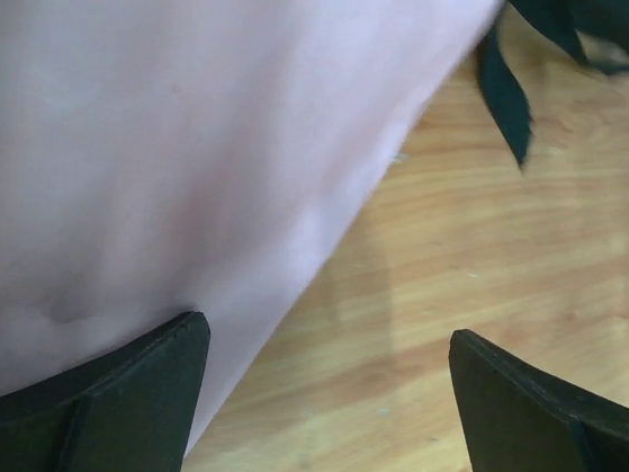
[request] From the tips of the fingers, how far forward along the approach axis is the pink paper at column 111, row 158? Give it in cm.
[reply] Roughly 2.6 centimeters ahead of the tips.
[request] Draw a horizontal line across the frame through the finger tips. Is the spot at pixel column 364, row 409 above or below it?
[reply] In the frame, the spot at pixel column 364, row 409 is below the finger tips.
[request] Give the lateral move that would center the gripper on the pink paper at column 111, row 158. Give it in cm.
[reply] 5.7 centimeters left, roughly.
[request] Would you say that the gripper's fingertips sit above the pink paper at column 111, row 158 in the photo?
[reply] No.
